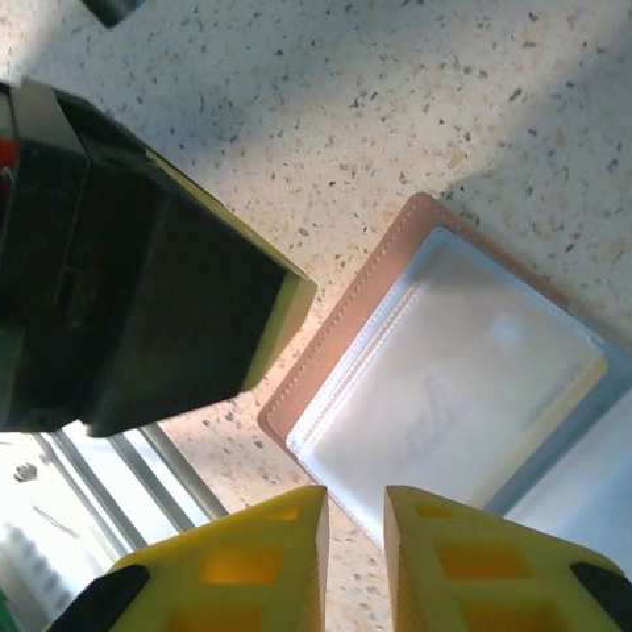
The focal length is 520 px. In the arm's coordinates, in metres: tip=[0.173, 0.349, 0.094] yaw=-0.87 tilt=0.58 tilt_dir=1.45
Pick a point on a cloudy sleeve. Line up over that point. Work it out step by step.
Cloudy sleeve: at (452, 395)
Where the gripper would land: (450, 424)
Gap right in the picture ≈ 0.001 m
Gap up in the picture ≈ 0.009 m
Picture right, in the arm's axes = (cos(yaw), sin(yaw)) = (cos(-0.87), sin(-0.87)) = (0.645, -0.764)
Picture up, in the arm's axes = (-sin(yaw), cos(yaw)) = (0.764, 0.645)
Move = gap right × picture right + gap up × picture up = 0.001 × (0.645, -0.764) + 0.009 × (0.764, 0.645) = (0.008, 0.005) m
New position = tip + move = (0.173, 0.349) + (0.008, 0.005) = (0.181, 0.354) m
Length of the move = √(0.008² + 0.005²) = 0.009 m
Lined up before the move (within 0.02 m)? 0.009 < 0.02, so yes
